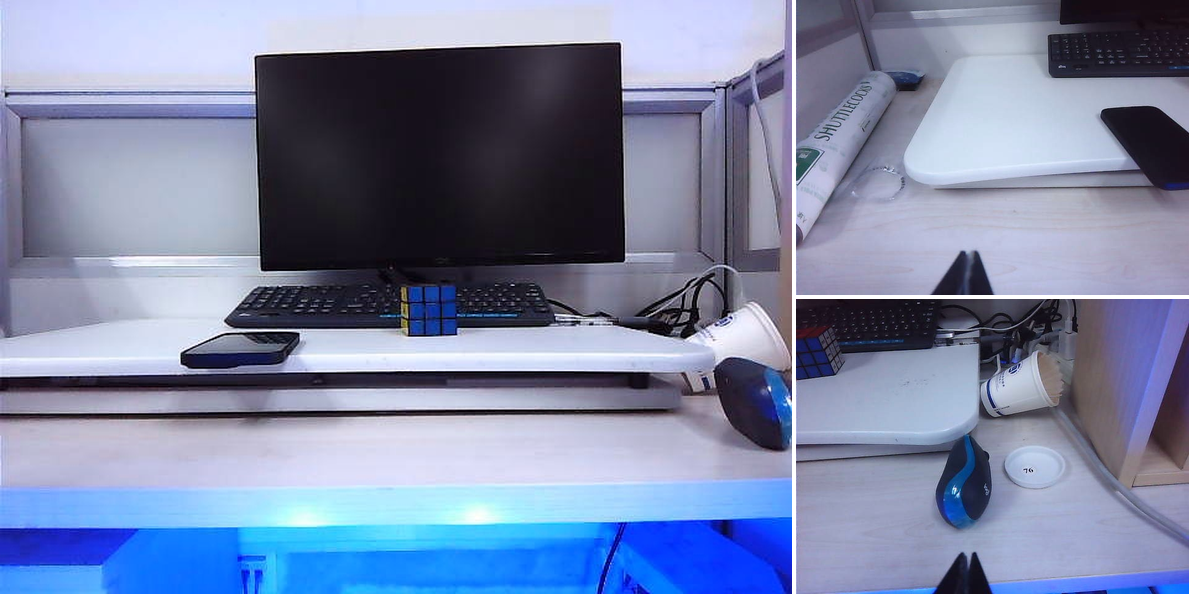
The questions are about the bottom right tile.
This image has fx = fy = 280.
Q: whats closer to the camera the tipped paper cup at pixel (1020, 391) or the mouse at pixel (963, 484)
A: The mouse
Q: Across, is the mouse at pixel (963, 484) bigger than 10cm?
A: No
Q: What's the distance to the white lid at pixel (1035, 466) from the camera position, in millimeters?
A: 324mm
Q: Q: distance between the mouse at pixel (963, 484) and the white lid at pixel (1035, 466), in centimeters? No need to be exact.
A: 11cm
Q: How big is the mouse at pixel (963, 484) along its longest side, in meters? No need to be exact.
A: 0.08m
